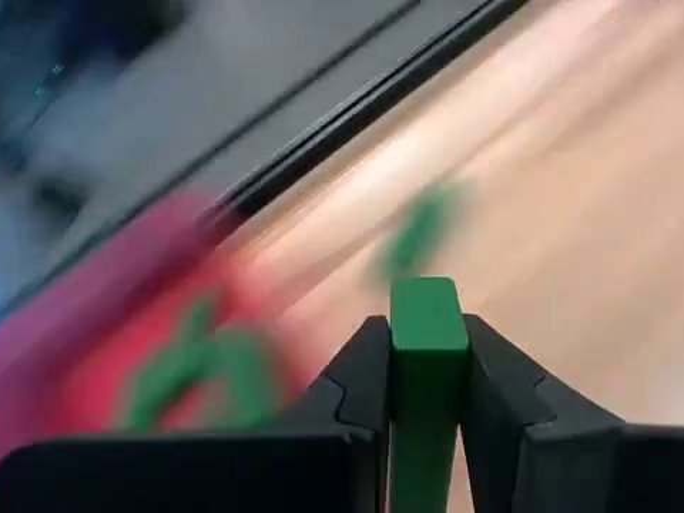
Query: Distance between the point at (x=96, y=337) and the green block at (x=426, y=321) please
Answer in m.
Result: Just about 0.345 meters.
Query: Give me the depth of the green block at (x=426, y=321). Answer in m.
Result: Somewhere near 0.092 meters.
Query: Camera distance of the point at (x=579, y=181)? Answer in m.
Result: It's 0.303 meters away.
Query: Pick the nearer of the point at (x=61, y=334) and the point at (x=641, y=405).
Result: The closer one is the point at (x=641, y=405).
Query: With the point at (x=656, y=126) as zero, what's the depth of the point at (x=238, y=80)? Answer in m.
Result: It's 1.714 meters deeper.
